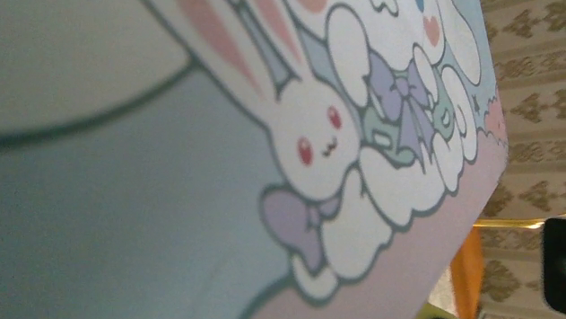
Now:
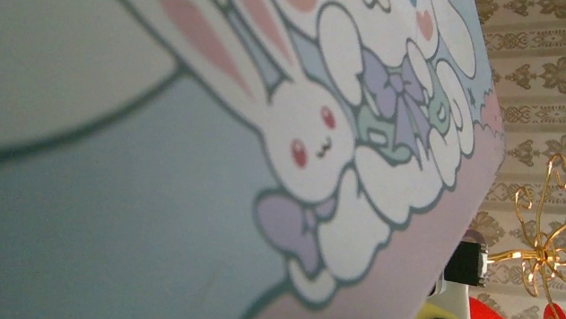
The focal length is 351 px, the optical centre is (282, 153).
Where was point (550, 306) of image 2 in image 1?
out of view
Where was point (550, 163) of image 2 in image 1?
out of view
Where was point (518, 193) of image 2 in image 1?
out of view
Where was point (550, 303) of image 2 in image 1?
out of view
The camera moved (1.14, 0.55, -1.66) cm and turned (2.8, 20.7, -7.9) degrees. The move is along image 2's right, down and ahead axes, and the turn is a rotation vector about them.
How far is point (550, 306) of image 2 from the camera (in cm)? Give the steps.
Same point in image 1: out of view, so can't triangulate
Depth by eye ≈ 48.1 cm
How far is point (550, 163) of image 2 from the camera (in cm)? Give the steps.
Same point in image 1: out of view, so can't triangulate
Depth by eye ≈ 59.3 cm
